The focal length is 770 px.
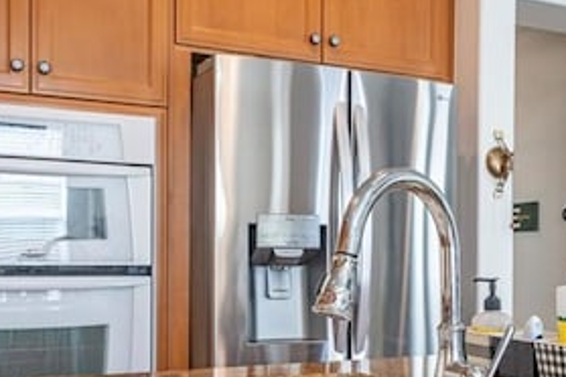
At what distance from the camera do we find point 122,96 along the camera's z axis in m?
2.53

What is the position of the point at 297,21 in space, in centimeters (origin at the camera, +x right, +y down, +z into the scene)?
(6, -58, 278)

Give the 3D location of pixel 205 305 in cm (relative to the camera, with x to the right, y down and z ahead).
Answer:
(-24, 37, 243)

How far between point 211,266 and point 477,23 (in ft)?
4.48

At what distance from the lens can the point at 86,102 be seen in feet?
8.18

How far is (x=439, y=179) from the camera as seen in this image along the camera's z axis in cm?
272

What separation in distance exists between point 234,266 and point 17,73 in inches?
33.6

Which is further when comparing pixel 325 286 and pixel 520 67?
pixel 520 67

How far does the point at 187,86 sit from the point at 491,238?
1.25 metres

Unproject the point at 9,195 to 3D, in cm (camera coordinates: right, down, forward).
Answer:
(-77, 3, 231)

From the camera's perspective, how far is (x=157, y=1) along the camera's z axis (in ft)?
8.51

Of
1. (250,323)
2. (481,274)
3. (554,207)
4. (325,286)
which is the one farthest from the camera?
(554,207)

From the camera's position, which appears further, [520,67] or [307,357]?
[520,67]

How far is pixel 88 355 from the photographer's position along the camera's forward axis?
2.35 metres

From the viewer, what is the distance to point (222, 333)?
2373mm

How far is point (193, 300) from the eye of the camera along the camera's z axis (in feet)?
8.19

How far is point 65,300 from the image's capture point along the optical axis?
91.9 inches

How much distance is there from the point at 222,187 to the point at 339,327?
598 millimetres

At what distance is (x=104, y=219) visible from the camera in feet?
7.90

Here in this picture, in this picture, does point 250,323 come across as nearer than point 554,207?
Yes

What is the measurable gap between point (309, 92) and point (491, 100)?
0.78m

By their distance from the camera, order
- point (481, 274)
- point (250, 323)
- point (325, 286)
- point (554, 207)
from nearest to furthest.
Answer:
point (325, 286) < point (250, 323) < point (481, 274) < point (554, 207)

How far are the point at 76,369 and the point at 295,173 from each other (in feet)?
2.95
